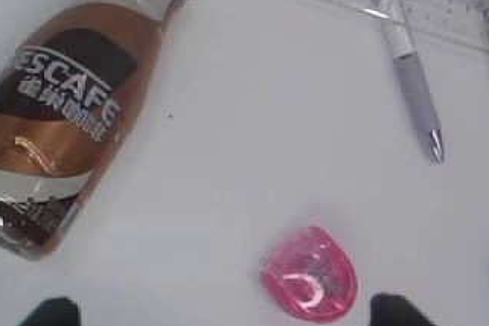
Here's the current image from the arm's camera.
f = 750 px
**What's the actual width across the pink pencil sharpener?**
1.5 inches

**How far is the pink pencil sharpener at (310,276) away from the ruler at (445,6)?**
6.1 inches

